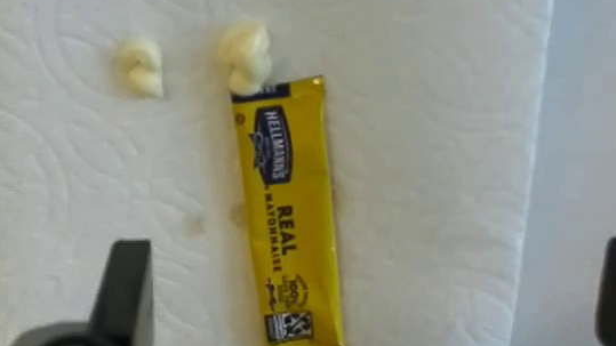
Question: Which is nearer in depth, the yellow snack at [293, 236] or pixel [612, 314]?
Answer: pixel [612, 314]

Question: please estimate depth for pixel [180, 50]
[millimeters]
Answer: 252

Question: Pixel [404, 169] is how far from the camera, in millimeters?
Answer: 265

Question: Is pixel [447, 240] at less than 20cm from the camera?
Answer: No.

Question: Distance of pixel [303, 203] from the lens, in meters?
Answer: 0.268

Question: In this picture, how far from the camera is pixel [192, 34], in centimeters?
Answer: 25.1

